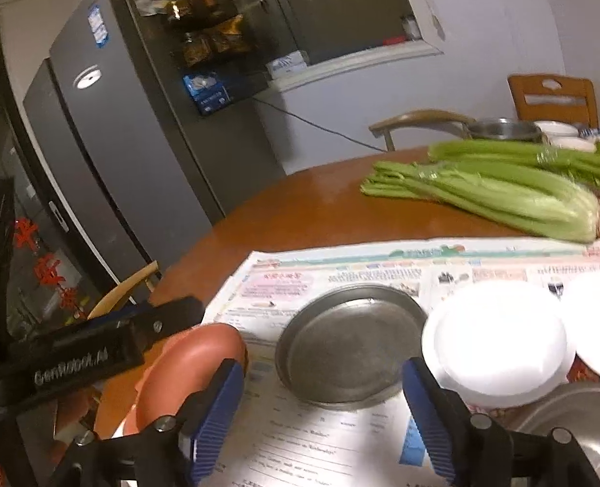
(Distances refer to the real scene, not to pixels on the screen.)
Prompt: how far away is point <186, 266> from point <354, 382>
Response: approx. 44.6 cm

Prompt: Based on this photo, what's the distance between point <237, 186> and point <206, 141>?
Response: approx. 24.0 cm

Prompt: farther from camera: point <186, 266> than point <206, 141>? Reply YES or NO.
Response: NO

Prompt: Point <237, 186> vs point <320, 452>: is the first one farther from the camera? Reply YES or NO.
Response: YES

Prompt: What depth would a depth sensor at the camera report for point <203, 417>?
Response: approx. 7.4 cm

Prompt: I need to know: is point <354, 382> over 60 cm from the camera? Reply YES or NO.
Response: NO

Prompt: Distance of point <419, 110> from the lens?
Response: approx. 117.2 cm

